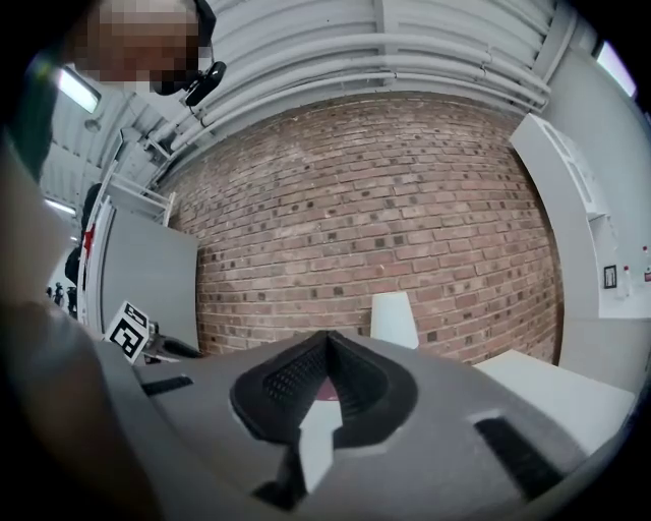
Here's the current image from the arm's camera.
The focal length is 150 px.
Q: Between the point at x=233, y=347 and the point at x=309, y=114, what's closest to the camera?
A: the point at x=309, y=114
B: the point at x=233, y=347
A: B
Q: What's the z-distance of the point at x=466, y=223 from the camera?
A: 275 mm
B: 541 mm
A: B
Q: Estimate depth: the point at x=466, y=219.
A: 543 mm
B: 140 mm
C: 276 mm
A: A
Q: Depth check: which is nearer the camera, the point at x=309, y=160 or the point at x=366, y=290?
A: the point at x=366, y=290
B: the point at x=309, y=160
A: A
Q: How far is the point at x=309, y=160 away from the point at x=233, y=347?
A: 2240 mm
B: 1089 mm
A: B
Q: What distance separates the point at x=330, y=168 from the camera?
A: 729 mm
B: 333 mm
A: A
